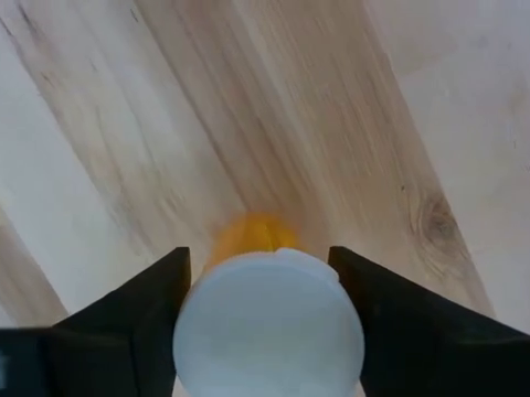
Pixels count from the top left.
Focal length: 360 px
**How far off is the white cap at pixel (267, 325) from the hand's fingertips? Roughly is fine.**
approx. 1 in

